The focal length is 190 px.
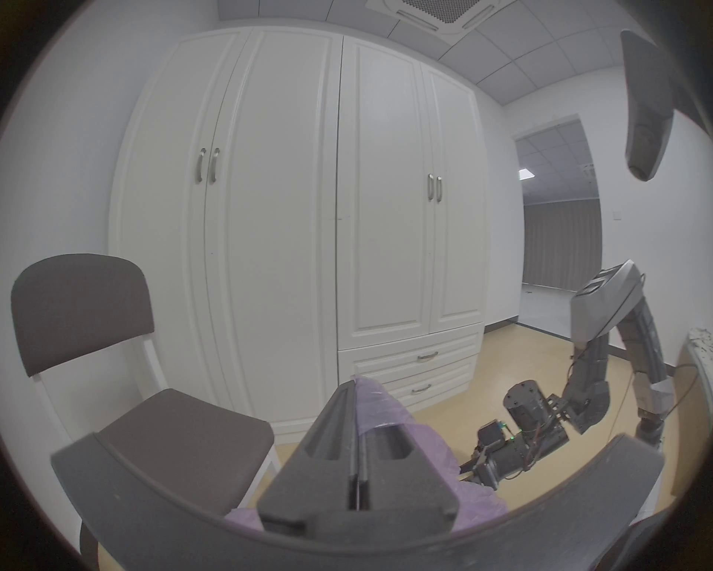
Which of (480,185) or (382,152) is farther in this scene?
(480,185)

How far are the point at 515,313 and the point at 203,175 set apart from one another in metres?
3.004

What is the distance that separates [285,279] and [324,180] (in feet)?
1.083

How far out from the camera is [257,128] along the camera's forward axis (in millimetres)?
452

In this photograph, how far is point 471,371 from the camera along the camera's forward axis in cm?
94.2

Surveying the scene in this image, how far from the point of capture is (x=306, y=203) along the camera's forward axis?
545 millimetres

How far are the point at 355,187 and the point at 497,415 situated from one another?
4.050ft

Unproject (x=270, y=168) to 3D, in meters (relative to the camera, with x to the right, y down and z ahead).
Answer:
(-0.254, -0.350, 0.492)

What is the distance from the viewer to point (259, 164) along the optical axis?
0.478 m

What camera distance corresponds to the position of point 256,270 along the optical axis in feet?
1.731

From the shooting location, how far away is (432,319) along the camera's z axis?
77.5cm

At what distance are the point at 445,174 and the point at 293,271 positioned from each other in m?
0.721

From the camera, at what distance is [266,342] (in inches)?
22.34

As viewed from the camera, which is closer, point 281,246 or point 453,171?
point 281,246

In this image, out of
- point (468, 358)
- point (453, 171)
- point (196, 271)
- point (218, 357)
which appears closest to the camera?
point (196, 271)

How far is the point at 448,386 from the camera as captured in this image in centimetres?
89.3

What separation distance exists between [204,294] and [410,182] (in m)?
0.790

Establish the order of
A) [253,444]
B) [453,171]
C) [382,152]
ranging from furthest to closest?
[453,171] → [382,152] → [253,444]

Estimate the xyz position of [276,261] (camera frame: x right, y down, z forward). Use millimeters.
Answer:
(-234, -74, 543)

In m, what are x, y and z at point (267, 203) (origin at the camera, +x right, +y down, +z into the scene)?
(-0.260, -0.243, 0.507)

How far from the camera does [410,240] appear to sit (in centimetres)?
68.3

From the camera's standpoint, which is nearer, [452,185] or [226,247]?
[226,247]

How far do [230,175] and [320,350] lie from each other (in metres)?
0.621
